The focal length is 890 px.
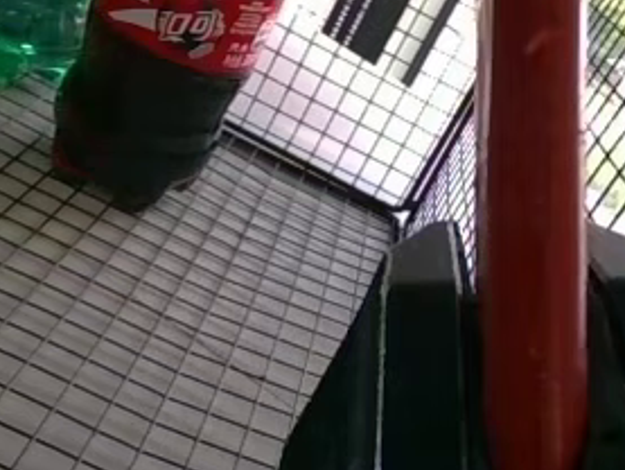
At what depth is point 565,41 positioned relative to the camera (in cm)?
6.0

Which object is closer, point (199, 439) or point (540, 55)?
point (540, 55)

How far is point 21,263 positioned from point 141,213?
0.061 metres

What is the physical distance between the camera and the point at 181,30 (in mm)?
295

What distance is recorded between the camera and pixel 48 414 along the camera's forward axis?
241 millimetres

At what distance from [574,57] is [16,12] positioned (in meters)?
0.326

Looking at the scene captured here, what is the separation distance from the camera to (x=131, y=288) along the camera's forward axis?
302mm

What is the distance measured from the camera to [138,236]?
12.96 inches

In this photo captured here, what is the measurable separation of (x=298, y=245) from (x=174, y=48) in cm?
11.0

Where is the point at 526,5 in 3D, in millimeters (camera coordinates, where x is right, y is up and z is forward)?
(15, 16, 60)

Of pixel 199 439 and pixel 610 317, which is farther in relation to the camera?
pixel 199 439

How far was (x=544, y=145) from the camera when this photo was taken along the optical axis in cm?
6.1

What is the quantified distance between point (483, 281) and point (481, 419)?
0.035 ft

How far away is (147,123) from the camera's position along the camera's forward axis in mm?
313

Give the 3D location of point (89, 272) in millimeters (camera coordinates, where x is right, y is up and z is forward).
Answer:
(-71, -11, 299)

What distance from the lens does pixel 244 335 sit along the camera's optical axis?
1.008 ft

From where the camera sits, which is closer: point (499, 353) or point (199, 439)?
point (499, 353)

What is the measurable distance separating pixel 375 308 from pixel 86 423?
18.3cm

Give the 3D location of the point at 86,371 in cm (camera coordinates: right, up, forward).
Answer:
(-6.2, -3.8, 26.1)

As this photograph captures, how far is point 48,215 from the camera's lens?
1.033ft
